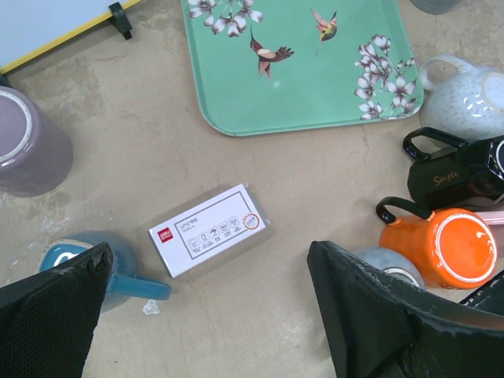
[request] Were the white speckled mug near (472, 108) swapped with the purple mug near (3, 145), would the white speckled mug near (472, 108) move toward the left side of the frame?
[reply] yes
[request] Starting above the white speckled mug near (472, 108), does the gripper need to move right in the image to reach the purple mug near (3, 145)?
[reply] no
